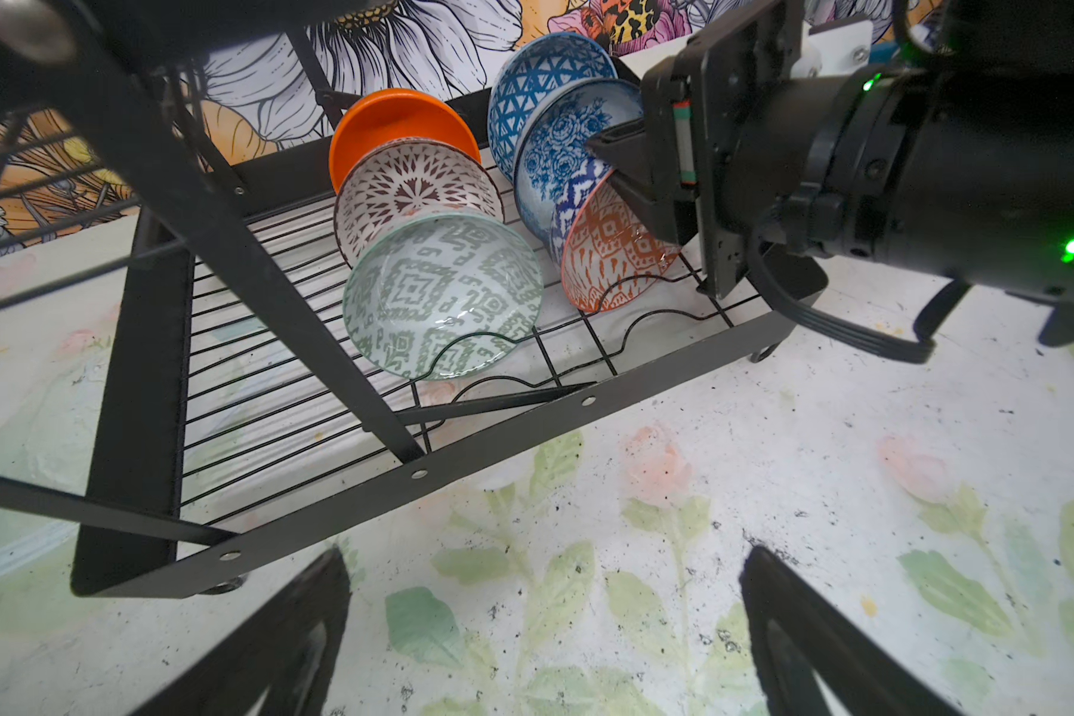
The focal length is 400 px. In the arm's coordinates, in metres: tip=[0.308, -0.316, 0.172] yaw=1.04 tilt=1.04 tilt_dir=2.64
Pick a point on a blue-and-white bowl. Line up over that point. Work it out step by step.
Blue-and-white bowl: pixel (599, 102)
Going straight down, the gripper lands at: (558, 604)
Gap right in the image ≈ 0.038 m
Gap up in the image ≈ 0.267 m
Image right, in the arm's axes = (cos(yaw), sin(yaw)) = (cos(1.04), sin(1.04)) = (0.506, 0.862)
Image up, in the arm's axes = (-sin(yaw), cos(yaw)) = (-0.862, 0.506)
Move = gap right * image right + gap up * image up = 0.038 * (0.506, 0.862) + 0.267 * (-0.862, 0.506) = (-0.211, 0.168) m
Target = tip + move = (0.308, -0.316) + (-0.211, 0.168) = (0.097, -0.148) m
Length of the move = sqrt((-0.211)^2 + 0.168^2) = 0.270 m
Lined up to begin with (within 0.02 m)? 0.270 >= 0.02, so no
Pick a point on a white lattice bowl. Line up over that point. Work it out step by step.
White lattice bowl: pixel (416, 175)
Going straight down, the gripper lands at: (558, 604)
Gap right in the image ≈ -0.085 m
Gap up in the image ≈ 0.224 m
Image right, in the arm's axes = (cos(yaw), sin(yaw)) = (cos(1.04), sin(1.04)) = (0.506, 0.862)
Image up, in the arm's axes = (-sin(yaw), cos(yaw)) = (-0.862, 0.506)
Move = gap right * image right + gap up * image up = -0.085 * (0.506, 0.862) + 0.224 * (-0.862, 0.506) = (-0.236, 0.040) m
Target = tip + move = (0.308, -0.316) + (-0.236, 0.040) = (0.072, -0.276) m
Length of the move = sqrt((-0.236)^2 + 0.040^2) = 0.239 m
Lined up to begin with (within 0.02 m)? 0.239 >= 0.02, so no
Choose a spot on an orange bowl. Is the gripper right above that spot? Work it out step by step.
Orange bowl: pixel (396, 113)
Going straight down, the gripper lands at: (558, 604)
Gap right in the image ≈ -0.109 m
Gap up in the image ≈ 0.288 m
Image right, in the arm's axes = (cos(yaw), sin(yaw)) = (cos(1.04), sin(1.04)) = (0.506, 0.862)
Image up, in the arm's axes = (-sin(yaw), cos(yaw)) = (-0.862, 0.506)
Move = gap right * image right + gap up * image up = -0.109 * (0.506, 0.862) + 0.288 * (-0.862, 0.506) = (-0.303, 0.052) m
Target = tip + move = (0.308, -0.316) + (-0.303, 0.052) = (0.005, -0.264) m
Length of the move = sqrt((-0.303)^2 + 0.052^2) = 0.307 m
Lined up (within 0.02 m)? 0.307 >= 0.02, so no
